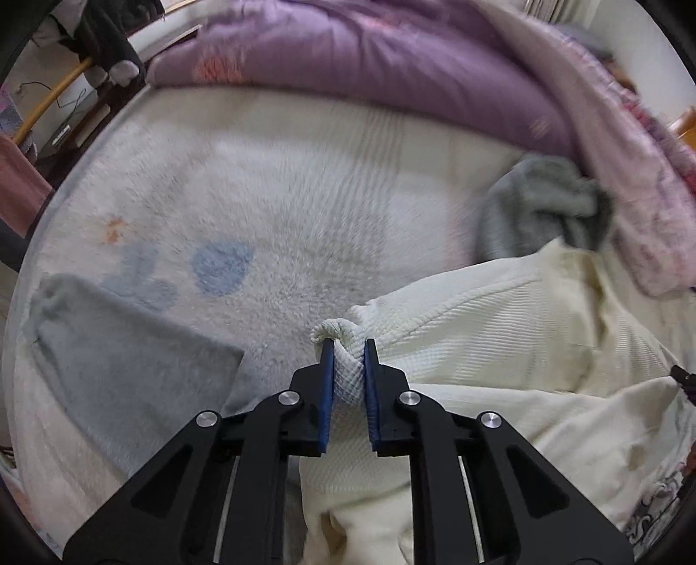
Check if the surface at 414,133 is closer to camera than the surface at 275,433. No
Range to the surface at 451,471 in cm? ~5.1 centimeters
If I drew a straight line from the surface at 215,297 to the surface at 325,161, how long would it be in cm? ~16.8 centimeters
